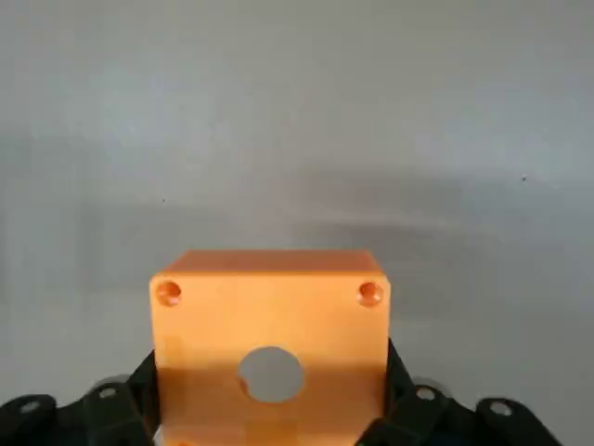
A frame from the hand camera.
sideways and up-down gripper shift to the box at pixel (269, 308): left: 0.0 in / up: 1.2 in
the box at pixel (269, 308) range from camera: 4.5 in
